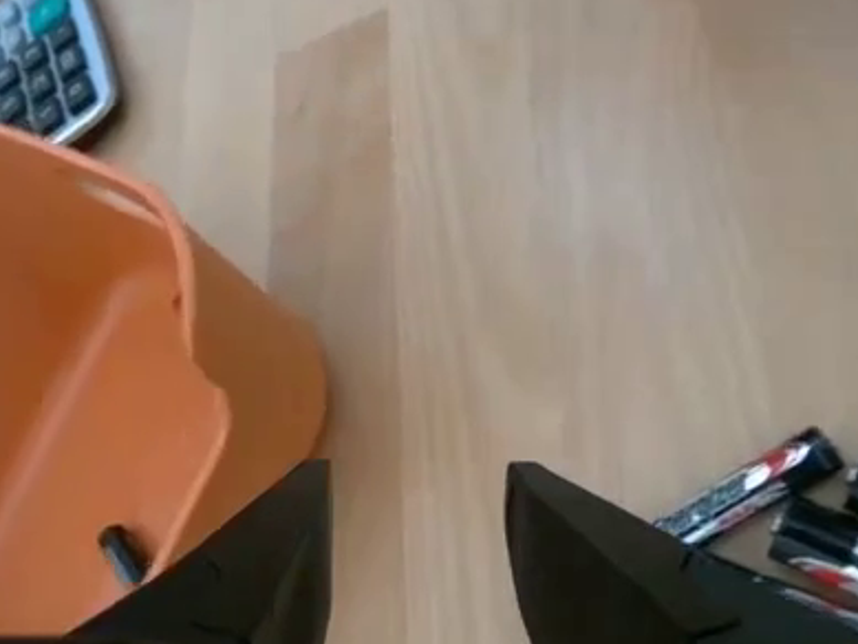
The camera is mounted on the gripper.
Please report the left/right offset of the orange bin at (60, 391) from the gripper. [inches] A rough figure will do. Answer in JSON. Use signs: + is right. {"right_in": -5}
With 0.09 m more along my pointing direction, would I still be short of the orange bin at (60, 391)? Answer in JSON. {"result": true}
